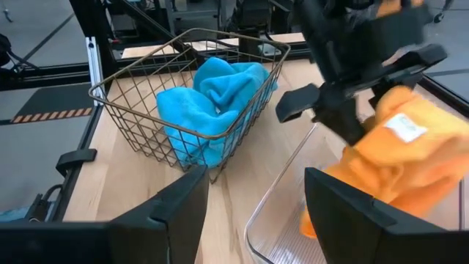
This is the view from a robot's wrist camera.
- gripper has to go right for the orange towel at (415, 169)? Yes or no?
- yes
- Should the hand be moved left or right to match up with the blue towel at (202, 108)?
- left
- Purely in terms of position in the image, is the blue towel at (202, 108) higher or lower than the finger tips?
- higher
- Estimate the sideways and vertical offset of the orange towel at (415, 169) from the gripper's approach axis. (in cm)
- 14.0 cm right, 4.2 cm down
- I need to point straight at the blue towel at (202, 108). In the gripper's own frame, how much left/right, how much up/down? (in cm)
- 6.9 cm left, 4.8 cm down
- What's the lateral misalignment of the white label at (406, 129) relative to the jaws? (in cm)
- 12.9 cm right
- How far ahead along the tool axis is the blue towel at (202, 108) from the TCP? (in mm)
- 300 mm
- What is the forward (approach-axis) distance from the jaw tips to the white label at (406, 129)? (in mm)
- 87 mm
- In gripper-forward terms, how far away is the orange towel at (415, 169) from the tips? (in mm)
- 78 mm
